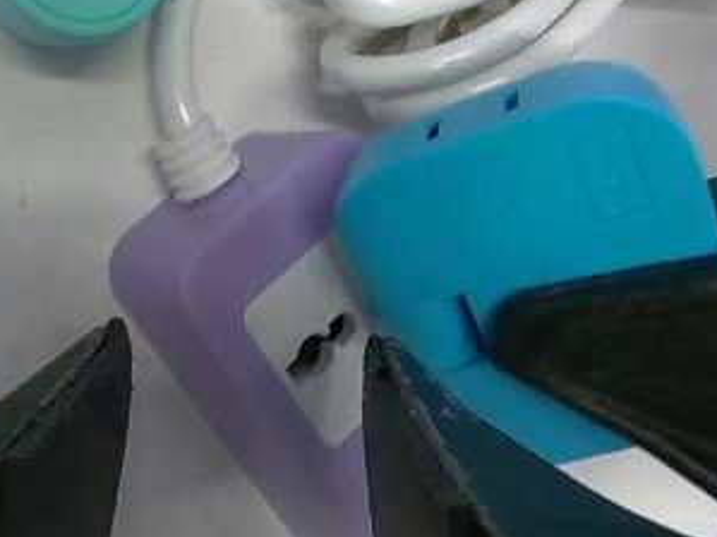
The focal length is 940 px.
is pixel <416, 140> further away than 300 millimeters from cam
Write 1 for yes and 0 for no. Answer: 0
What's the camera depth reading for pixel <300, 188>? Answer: ~162 millimeters.
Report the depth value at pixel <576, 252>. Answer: ~150 millimeters.
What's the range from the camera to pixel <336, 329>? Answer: ~170 millimeters.
